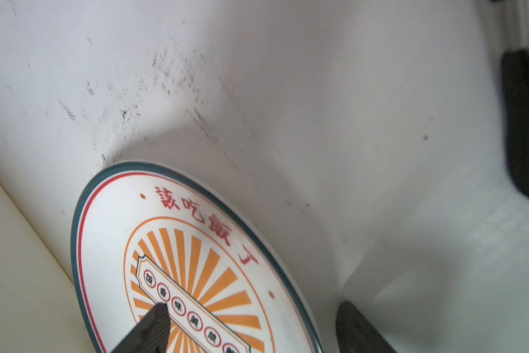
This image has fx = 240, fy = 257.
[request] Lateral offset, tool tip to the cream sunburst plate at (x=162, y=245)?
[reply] 0.051 m to the left
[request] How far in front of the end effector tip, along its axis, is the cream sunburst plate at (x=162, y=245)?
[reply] 0.039 m
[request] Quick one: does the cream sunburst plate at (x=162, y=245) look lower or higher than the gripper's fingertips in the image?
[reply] higher
